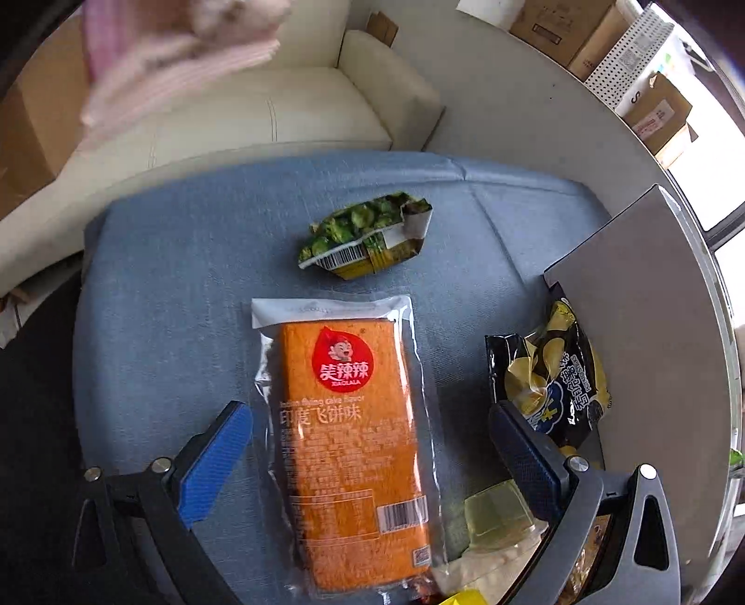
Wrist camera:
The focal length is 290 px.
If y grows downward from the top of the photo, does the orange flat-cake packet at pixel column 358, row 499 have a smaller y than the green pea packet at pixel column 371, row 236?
no
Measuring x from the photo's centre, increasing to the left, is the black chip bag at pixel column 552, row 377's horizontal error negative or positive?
negative
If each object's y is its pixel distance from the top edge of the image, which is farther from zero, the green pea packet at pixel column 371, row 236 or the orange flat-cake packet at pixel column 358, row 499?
the orange flat-cake packet
